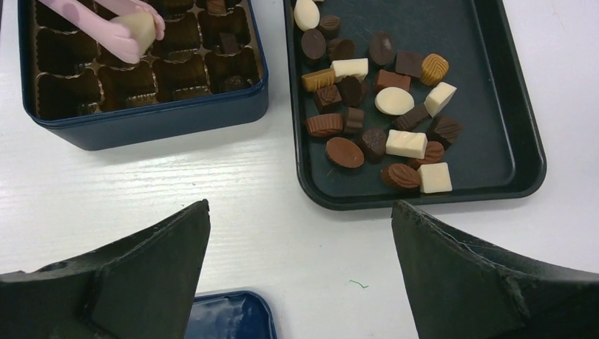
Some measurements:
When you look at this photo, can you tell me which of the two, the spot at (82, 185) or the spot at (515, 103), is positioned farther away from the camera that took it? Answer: the spot at (515, 103)
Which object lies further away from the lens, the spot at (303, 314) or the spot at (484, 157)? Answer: the spot at (484, 157)
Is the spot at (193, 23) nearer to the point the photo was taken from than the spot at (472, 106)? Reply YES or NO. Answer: YES
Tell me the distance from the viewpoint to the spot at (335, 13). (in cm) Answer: 35 centimetres
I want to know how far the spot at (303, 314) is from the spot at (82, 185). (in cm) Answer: 22 centimetres
